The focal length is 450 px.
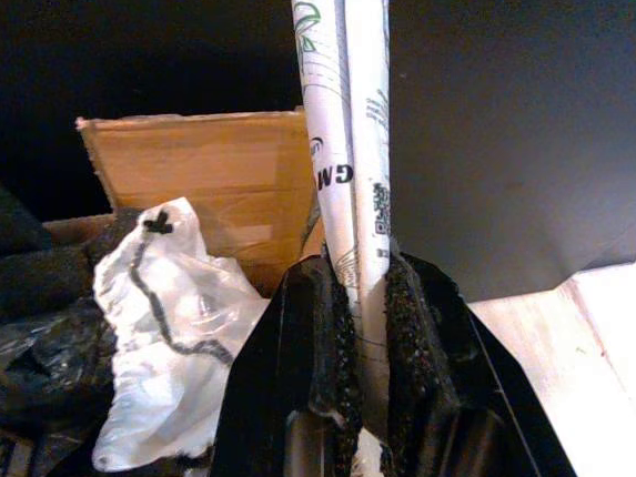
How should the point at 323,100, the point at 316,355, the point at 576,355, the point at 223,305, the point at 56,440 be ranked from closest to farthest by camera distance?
1. the point at 316,355
2. the point at 323,100
3. the point at 223,305
4. the point at 56,440
5. the point at 576,355

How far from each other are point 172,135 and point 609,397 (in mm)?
748

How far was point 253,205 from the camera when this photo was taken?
0.358 m

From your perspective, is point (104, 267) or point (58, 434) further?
point (58, 434)

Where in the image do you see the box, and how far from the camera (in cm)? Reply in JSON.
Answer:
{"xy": [210, 183], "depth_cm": 32.4}

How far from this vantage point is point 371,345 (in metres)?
0.082

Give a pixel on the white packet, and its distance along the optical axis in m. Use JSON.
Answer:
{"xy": [344, 122], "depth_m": 0.085}

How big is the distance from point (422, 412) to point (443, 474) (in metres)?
0.010

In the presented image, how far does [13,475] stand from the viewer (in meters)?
0.366

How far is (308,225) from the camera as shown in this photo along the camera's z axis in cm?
38.8

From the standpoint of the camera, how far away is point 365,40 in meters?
0.084

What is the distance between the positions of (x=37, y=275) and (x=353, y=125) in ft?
1.037

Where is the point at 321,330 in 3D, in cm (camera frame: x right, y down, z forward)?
(0.0, 1.4, 6.9)

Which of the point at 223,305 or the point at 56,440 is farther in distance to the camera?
the point at 56,440

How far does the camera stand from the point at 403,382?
0.228 ft

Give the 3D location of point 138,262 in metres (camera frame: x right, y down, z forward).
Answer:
(-0.119, 0.016, 0.297)

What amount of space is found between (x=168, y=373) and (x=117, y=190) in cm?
12.9

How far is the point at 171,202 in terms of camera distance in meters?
0.311

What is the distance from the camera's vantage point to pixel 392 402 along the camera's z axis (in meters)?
0.075
